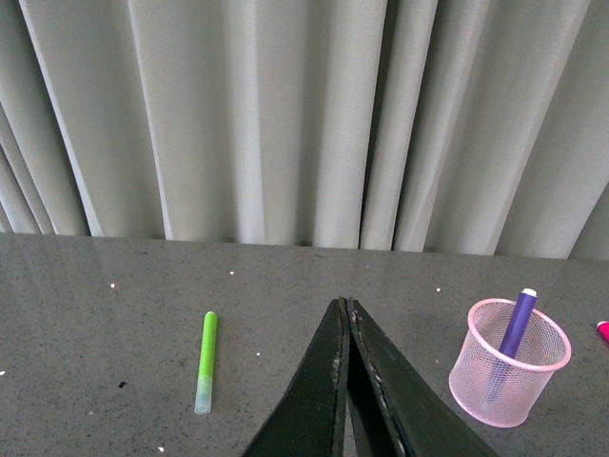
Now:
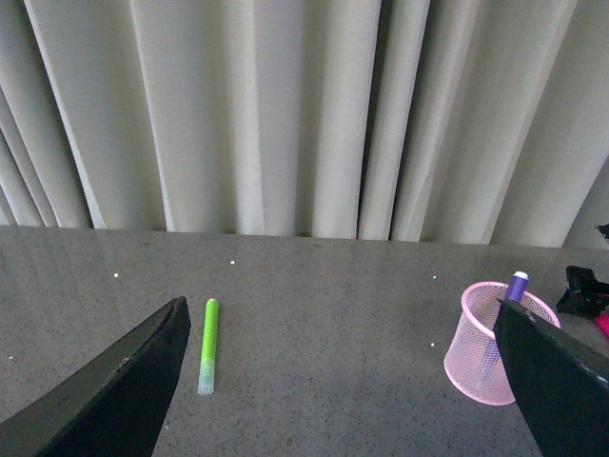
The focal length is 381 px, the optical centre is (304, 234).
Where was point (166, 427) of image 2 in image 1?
[161, 449]
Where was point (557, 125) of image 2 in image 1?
[564, 134]
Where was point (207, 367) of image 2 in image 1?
[205, 385]
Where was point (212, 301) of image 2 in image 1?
[211, 314]
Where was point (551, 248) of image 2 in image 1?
[557, 260]
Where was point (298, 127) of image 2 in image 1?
[300, 134]
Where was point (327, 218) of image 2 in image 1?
[329, 227]
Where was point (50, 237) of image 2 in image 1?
[47, 245]
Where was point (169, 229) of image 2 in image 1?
[168, 238]
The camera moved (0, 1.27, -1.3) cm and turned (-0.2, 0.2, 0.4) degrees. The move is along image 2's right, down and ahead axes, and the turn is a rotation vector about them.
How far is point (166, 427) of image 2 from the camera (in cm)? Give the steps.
Match in image 1: (161, 449)
Lens distortion: small
Without the rotation = (161, 449) rotated by (0.2, -0.2, -0.4) degrees = (161, 449)
Disparity in y = 449 − 427 = 22 px
Pixels from centre = 449 − 234 = 215 px
Depth = (focal length × move down − pixels from centre × move ahead) / disparity = (381 × 1.27 − 215 × (-1.3)) / 22 = (483.87 − (-279.5)) / 22 = 763.37 / 22 = 34.7 cm
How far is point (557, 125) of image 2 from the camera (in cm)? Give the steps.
Match in image 1: (564, 134)
Lens distortion: small
Without the rotation = (564, 134) rotated by (0.2, -0.2, -0.4) degrees = (562, 131)
Disparity in y = 131 − 125 = 6 px, too small to triangulate
Estimated depth ≈ 58.3 cm
